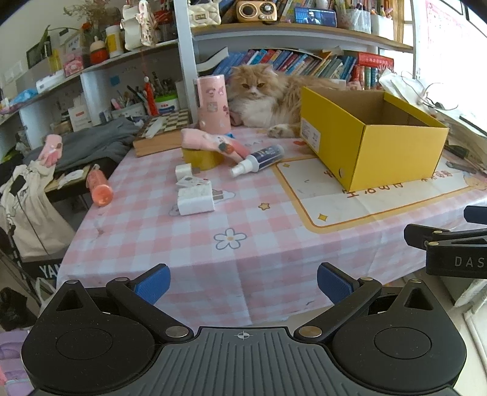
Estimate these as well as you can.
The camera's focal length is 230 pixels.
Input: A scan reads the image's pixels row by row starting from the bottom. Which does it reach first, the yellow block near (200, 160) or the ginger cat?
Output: the yellow block
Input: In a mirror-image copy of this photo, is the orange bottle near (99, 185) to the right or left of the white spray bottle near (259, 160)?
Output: right
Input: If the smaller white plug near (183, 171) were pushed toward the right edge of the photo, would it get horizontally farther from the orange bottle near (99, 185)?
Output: yes
